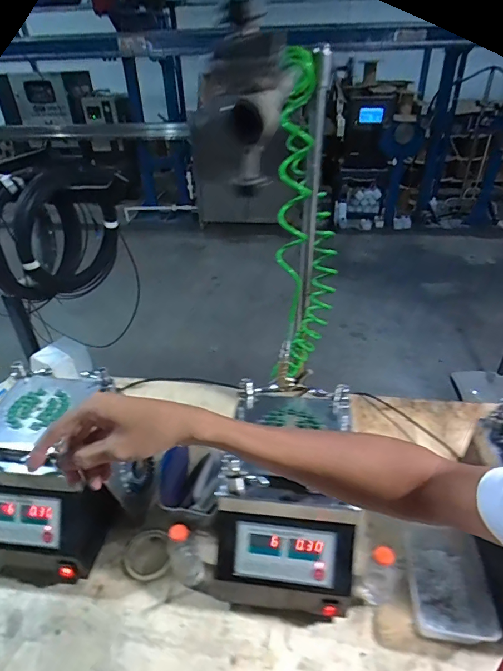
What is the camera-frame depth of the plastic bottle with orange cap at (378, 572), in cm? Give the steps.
Edge pixels: (389, 547), (371, 605)
True size across the line of sight ≈ 10.4 cm
Size in pixels = √((389 − 371)² + (605 − 547)²) = 61 px
Focal length ≈ 400 px
Depth = focal length × true size ÷ size in pixels = 400 × 10.4 ÷ 61 = 68.2 cm
